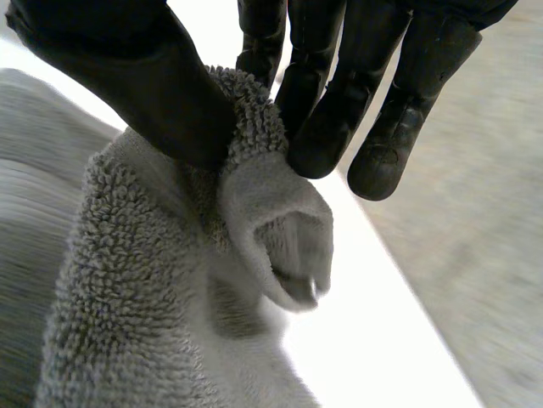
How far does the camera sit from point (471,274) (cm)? Approximately 54 centimeters
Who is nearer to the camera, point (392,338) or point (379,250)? Point (392,338)
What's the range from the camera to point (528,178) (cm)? Approximately 51 centimeters
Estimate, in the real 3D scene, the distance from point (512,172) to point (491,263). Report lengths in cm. Approximately 15 centimeters
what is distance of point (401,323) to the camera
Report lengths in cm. Approximately 48 centimeters
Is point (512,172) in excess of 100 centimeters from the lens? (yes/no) No
